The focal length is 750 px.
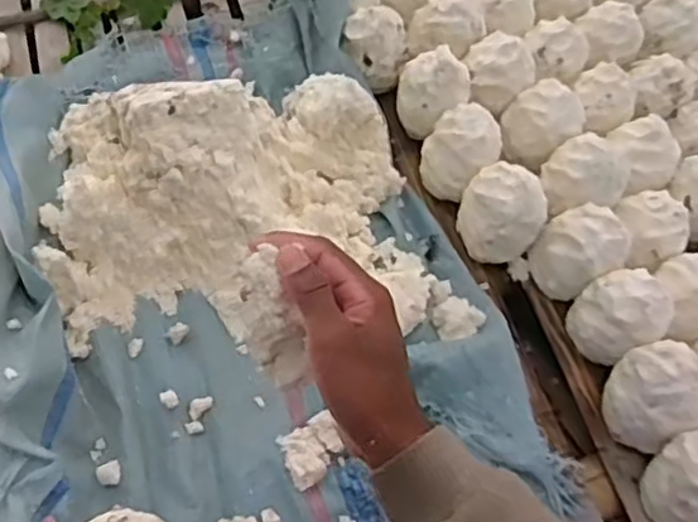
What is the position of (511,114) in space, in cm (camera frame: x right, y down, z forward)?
(19.0, -17.7, 94.3)

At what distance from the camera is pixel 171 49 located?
0.97 meters

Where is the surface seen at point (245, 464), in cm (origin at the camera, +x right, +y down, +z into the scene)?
(-10.8, 20.8, 77.3)

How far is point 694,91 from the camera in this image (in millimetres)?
1025

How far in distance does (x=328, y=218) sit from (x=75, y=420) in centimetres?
36.2

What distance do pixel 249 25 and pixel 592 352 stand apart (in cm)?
58.8

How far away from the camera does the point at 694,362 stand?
80.3 cm

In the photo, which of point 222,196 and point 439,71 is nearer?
point 222,196

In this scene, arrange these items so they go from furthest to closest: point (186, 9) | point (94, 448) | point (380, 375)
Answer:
point (186, 9), point (94, 448), point (380, 375)

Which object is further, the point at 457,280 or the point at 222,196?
the point at 457,280

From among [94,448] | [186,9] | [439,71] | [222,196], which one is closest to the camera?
[94,448]

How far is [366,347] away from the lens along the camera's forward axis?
431mm

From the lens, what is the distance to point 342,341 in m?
0.42

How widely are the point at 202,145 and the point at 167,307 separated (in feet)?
0.62

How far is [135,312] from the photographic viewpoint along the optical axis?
0.84 metres

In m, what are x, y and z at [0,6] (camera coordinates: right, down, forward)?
(-0.491, -0.360, 0.991)

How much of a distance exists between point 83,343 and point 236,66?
1.398 feet

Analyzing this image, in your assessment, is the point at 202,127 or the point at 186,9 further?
the point at 186,9

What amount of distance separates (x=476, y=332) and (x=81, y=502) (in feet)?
1.49

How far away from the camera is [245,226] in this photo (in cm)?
83.0

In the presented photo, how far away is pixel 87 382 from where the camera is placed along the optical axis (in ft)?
2.57

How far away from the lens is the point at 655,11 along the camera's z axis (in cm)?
104.4

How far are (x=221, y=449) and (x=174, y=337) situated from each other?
134 millimetres
